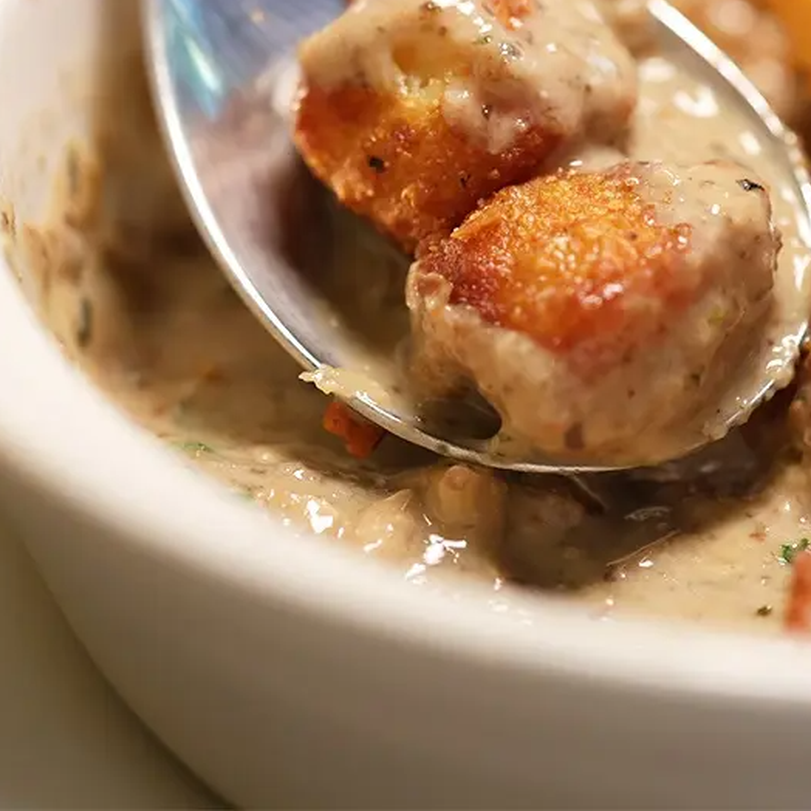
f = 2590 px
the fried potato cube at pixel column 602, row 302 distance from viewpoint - 18 centimetres
